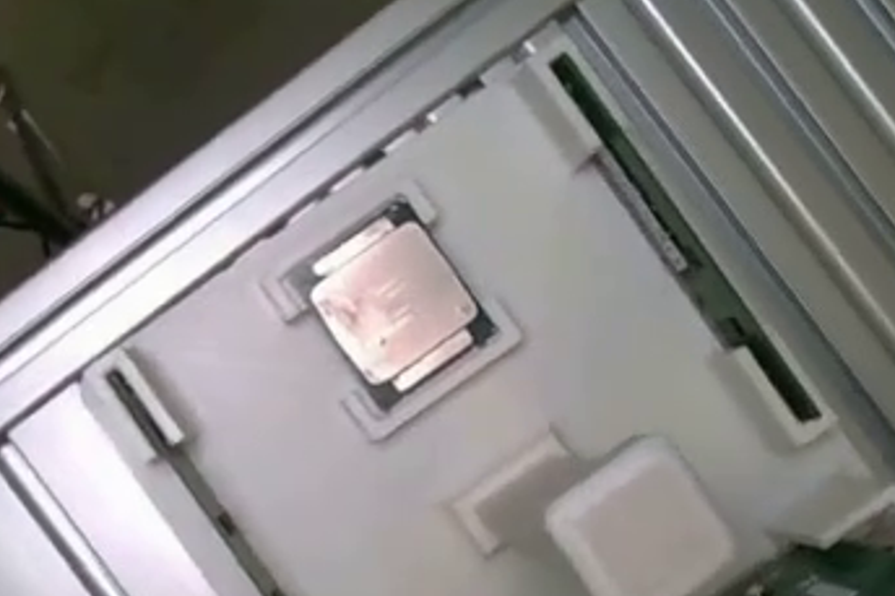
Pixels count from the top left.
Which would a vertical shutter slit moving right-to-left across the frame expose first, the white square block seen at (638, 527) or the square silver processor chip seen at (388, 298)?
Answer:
the white square block
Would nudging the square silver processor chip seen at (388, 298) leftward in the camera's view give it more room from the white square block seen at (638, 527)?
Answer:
yes
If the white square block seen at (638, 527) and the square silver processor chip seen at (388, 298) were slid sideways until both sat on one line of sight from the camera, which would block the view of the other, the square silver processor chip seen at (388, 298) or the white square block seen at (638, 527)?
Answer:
the white square block
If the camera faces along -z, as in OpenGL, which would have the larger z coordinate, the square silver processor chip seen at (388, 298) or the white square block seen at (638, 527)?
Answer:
the white square block
